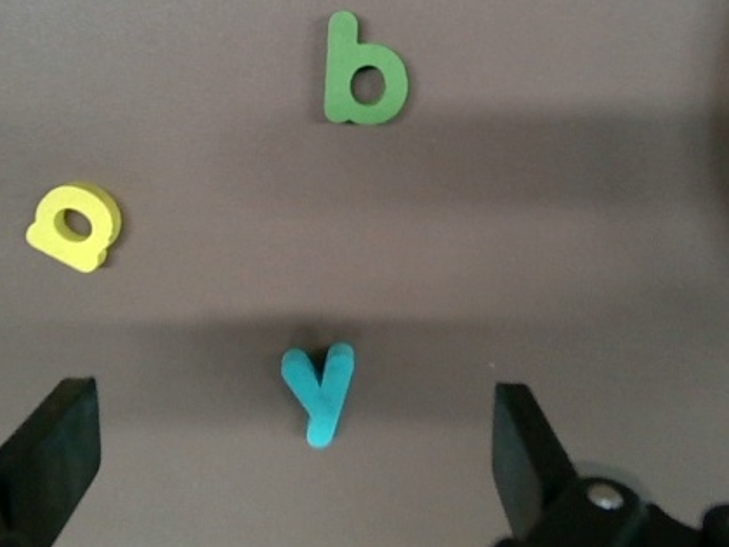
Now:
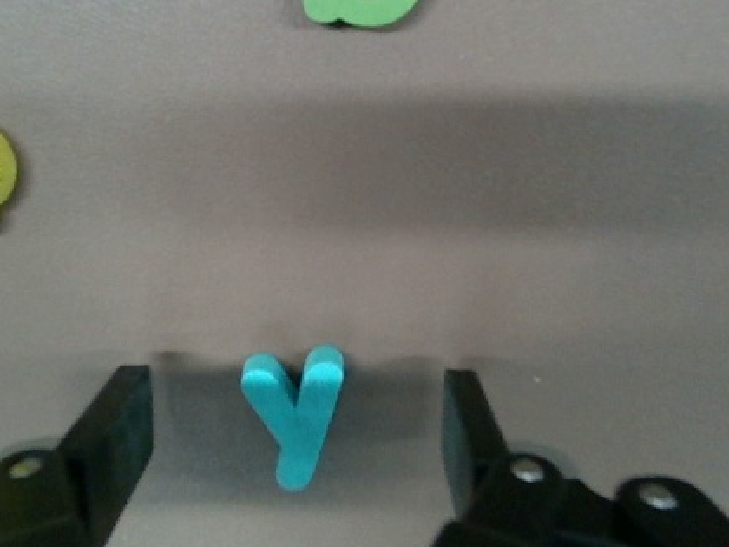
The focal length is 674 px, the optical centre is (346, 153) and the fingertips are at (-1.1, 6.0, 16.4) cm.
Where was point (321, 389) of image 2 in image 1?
[339, 373]
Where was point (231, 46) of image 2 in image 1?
[273, 136]
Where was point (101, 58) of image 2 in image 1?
[181, 144]
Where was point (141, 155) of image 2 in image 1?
[209, 211]
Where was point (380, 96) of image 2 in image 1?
[378, 169]
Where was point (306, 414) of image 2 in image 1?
[328, 391]
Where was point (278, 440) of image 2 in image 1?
[307, 410]
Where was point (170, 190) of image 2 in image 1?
[229, 235]
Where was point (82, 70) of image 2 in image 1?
[167, 153]
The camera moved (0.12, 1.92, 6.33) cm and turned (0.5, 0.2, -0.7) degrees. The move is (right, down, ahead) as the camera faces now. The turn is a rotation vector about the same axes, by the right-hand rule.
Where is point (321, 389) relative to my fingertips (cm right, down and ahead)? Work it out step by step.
Match in image 1: (339, 373)
Lens distortion: small, but there's too little parallax to triangulate reliably
Depth by eye: about 15.2 cm
Right of the camera = (x - centre x) * depth / focal length = (321 - 346) * 15.2 / 674 = -0.6 cm
Down from the camera = (y - centre y) * depth / focal length = (389 - 153) * 15.2 / 674 = 5.3 cm
Offset = (right, down, depth) - fingertips = (-0.6, 5.3, 15.2) - (-1.1, 6.0, 16.4) = (0.5, -0.7, -1.2) cm
Would closing now pinch that exact spot? yes
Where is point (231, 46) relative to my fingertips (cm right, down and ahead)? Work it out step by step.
Match in image 1: (273, 136)
Lens distortion: small
Without the rotation = (273, 136) rotated by (-0.5, -0.2, 0.7) degrees = (271, 141)
Disparity in y = 141 - 46 = 95 px
Pixels from centre = 141 - 153 = -12 px
Depth = (focal length * move down - pixels from centre * move ahead) / disparity = (674 * 1.92 - (-12) * 6.33) / 95 = (1294.08 - (-75.96)) / 95 = 1370.04 / 95 = 14.4 cm
Right of the camera = (x - centre x) * depth / focal length = (231 - 346) * 14.4 / 674 = -2.5 cm
Down from the camera = (y - centre y) * depth / focal length = (46 - 153) * 14.4 / 674 = -2.3 cm
Offset = (right, down, depth) - fingertips = (-2.5, -2.3, 14.4) - (-1.1, 6.0, 16.4) = (-1.4, -8.3, -2.0) cm
Would closing now pinch that exact spot? no
